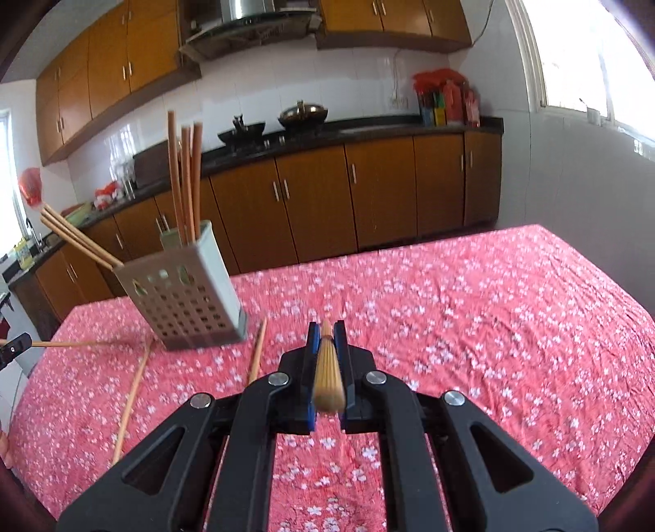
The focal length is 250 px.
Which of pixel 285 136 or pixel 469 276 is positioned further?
pixel 285 136

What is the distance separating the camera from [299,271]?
414 mm

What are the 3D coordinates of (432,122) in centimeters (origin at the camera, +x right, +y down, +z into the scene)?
(78.0, -106.1, 153.4)

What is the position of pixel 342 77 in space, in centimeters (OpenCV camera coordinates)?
(10.9, -139.1, 148.0)

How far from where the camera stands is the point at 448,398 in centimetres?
6.4

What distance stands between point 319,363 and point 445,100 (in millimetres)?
1933

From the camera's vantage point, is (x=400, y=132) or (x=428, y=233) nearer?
(x=400, y=132)

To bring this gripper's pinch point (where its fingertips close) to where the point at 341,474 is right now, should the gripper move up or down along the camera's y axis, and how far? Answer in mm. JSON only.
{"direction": "down", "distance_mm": 128}

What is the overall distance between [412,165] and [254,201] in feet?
3.058

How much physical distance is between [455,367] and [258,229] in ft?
4.411

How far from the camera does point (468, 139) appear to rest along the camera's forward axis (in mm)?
1280

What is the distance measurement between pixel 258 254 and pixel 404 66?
1.818 meters

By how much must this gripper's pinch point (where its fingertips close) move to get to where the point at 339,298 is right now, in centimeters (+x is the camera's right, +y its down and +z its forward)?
(1.5, 0.7, 21.4)

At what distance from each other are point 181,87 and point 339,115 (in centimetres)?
124.8

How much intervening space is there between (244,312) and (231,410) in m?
0.280

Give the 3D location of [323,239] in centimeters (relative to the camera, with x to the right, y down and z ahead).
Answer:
(-2.2, -16.1, 150.9)

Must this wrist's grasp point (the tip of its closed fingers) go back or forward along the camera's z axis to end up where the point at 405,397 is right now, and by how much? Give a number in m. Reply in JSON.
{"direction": "back", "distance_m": 0.062}

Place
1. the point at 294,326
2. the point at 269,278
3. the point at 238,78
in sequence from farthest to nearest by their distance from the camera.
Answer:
the point at 238,78 → the point at 269,278 → the point at 294,326

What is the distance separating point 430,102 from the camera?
1.520 m

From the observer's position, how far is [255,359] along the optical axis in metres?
0.262

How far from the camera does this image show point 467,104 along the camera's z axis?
126.8 cm

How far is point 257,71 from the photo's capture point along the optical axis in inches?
53.83

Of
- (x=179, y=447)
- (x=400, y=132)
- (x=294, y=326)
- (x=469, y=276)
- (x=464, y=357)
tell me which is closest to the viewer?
(x=179, y=447)

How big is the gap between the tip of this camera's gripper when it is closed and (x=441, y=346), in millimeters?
173

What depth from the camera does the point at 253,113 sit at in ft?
5.018

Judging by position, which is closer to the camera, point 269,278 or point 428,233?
point 269,278

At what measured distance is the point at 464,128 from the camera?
1.253 meters
